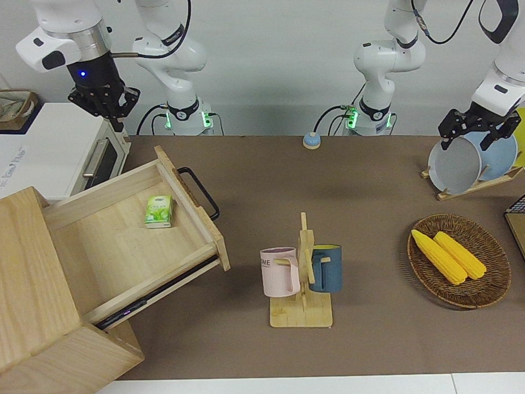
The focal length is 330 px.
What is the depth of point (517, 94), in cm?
57.5
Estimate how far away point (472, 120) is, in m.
0.687
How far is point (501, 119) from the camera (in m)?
0.651
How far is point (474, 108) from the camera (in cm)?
66.7
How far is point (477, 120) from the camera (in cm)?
68.9
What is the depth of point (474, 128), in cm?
69.6
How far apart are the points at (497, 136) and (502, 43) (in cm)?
21.5
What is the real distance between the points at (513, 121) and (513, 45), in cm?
19.2
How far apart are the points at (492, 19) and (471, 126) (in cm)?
20.0
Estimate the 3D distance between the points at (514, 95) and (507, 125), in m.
0.157
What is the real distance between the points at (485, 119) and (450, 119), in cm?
6.4
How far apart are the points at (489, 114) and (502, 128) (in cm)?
12.1
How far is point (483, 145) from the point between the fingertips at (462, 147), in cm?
4.5
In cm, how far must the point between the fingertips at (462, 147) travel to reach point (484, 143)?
4.5
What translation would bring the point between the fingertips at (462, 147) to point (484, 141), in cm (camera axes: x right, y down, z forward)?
4.3, -1.2, -1.3
